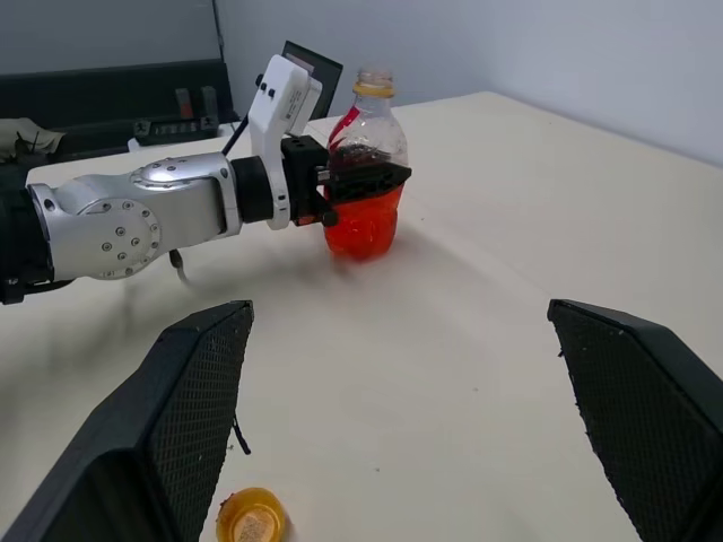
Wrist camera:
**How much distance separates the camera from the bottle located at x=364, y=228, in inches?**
15.1 in.

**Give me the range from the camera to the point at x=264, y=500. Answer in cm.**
22.5 cm.

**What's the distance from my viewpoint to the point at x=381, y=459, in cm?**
24.7 cm.

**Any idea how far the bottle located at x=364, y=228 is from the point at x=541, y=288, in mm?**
157 mm.

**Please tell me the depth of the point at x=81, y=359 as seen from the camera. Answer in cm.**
30.8 cm.

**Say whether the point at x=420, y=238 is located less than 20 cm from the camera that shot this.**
No.

